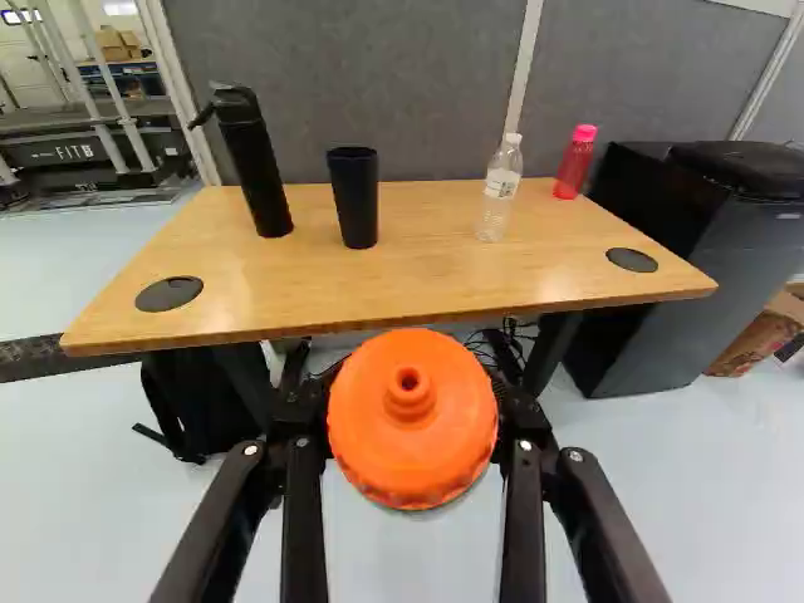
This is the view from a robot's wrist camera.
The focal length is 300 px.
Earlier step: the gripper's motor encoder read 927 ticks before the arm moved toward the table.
### Quick check: width of the dark tumbler near (x=353, y=199)?
0.076 m

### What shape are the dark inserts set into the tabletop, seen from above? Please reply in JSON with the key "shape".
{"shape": "round"}

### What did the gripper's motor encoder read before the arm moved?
927 ticks

### How long is the dark tumbler near (x=353, y=199) at its longest point?
0.184 m

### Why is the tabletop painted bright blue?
The tabletop isn't blue; it has a light brown wood finish.

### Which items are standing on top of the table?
Two black drink containers, a clear bottle and a pinkish-red bottle

